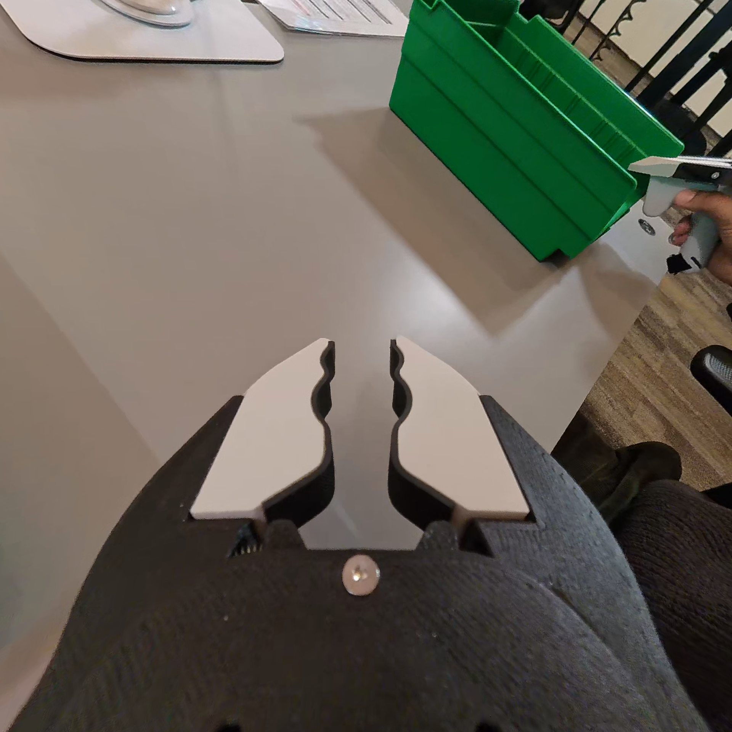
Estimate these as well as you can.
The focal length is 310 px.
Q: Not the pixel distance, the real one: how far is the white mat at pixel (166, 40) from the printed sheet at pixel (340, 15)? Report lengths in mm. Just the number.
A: 286
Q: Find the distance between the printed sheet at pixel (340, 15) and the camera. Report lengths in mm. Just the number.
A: 432
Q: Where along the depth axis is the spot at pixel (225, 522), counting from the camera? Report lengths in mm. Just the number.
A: 62
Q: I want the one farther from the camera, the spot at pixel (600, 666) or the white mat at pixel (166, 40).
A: white mat at pixel (166, 40)
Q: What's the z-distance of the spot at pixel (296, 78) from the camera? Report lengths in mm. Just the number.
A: 335
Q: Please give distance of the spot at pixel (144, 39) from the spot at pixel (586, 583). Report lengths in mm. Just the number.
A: 458
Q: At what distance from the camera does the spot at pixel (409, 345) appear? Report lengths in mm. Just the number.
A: 120
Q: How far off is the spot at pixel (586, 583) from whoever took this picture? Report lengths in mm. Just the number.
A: 52
